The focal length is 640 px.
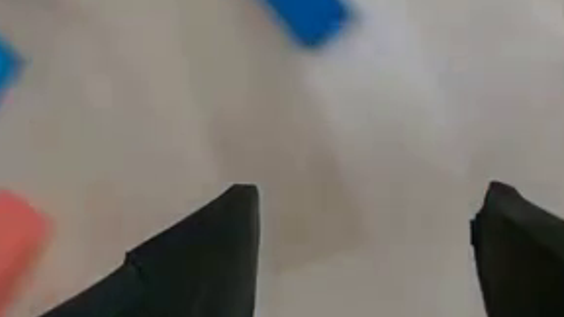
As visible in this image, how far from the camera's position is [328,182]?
0.257 metres

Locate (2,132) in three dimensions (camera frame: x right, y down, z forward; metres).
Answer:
(-0.118, -0.012, 0.273)

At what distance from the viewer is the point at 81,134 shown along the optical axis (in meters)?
0.269

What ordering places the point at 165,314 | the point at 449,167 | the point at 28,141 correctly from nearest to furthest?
the point at 165,314 → the point at 449,167 → the point at 28,141

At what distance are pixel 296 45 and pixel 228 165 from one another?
0.056 m

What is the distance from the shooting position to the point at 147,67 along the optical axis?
263mm

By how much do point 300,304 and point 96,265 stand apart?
8.6 cm

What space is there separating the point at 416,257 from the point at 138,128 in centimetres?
12.5

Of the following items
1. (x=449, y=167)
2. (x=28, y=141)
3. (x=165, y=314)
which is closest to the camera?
(x=165, y=314)

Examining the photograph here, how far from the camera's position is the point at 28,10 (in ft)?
0.880

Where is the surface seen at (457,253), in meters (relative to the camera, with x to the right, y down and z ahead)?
(0.070, 0.037, 0.252)

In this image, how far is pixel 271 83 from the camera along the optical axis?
0.257 meters

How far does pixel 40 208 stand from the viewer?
0.893ft

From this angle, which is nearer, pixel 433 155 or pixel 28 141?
pixel 433 155

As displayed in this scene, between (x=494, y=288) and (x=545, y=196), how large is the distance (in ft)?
0.542

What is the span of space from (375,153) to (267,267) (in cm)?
6.3

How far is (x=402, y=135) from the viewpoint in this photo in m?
0.252

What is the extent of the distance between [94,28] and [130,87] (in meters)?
0.029

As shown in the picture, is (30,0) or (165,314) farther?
(30,0)

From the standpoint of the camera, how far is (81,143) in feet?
0.883

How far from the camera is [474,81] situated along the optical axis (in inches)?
9.73

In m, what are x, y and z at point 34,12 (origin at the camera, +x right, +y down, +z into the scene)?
(-0.105, -0.062, 0.268)
